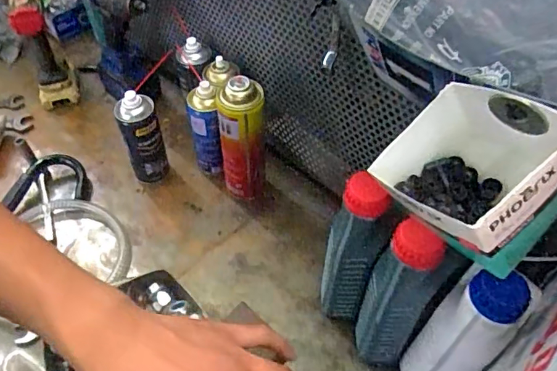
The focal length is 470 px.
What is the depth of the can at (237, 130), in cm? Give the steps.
Edges: (240, 74), (240, 199)
Actual size: about 19.8 cm
Size in the image = 199 - 74 = 125 px
Distance = focal length * actual size / size in the image = 470 * 19.8 / 125 = 74.4 cm
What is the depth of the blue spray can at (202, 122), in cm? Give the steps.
Edges: (201, 80), (210, 175)
Actual size: about 16.3 cm
Size in the image = sqrt((210 - 201)^2 + (175 - 80)^2) = 95 px
Distance = focal length * actual size / size in the image = 470 * 16.3 / 95 = 80.6 cm
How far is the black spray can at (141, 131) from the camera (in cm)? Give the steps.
Edges: (128, 90), (154, 183)
Actual size: about 16.3 cm
Size in the image = sqrt((154 - 128)^2 + (183 - 90)^2) = 97 px
Distance = focal length * actual size / size in the image = 470 * 16.3 / 97 = 79.0 cm
